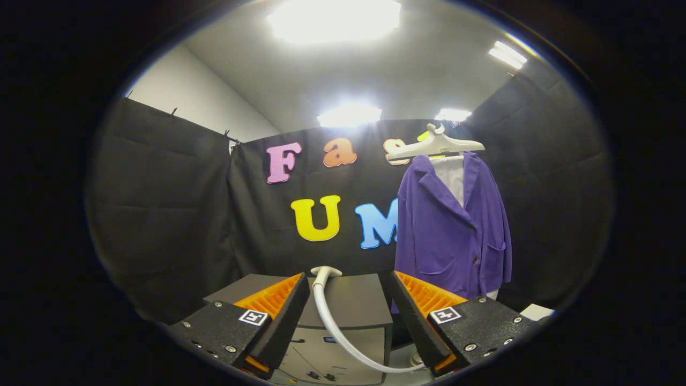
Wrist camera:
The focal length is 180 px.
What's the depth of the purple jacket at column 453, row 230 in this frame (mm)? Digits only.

446

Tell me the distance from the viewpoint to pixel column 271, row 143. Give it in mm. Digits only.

1127

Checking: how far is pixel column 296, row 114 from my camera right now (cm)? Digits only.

246.5

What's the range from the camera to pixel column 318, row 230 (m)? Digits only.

1.033

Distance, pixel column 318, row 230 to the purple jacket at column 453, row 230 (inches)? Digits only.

30.3

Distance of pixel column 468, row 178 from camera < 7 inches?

No

